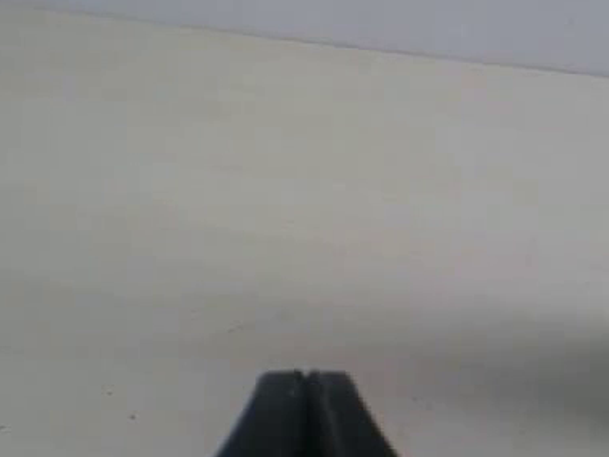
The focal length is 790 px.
[INFO] z offset pixel <190, 58> from pixel <593, 259> (mm): 152
[INFO] z offset pixel <561, 73> from pixel <413, 168> (mm): 153
[INFO] z offset pixel <466, 430> from pixel <354, 427> (mm): 251
[INFO] pixel <434, 115> z-depth (mm): 589
[INFO] pixel <561, 73> distance from pixel <354, 427> (mm): 637
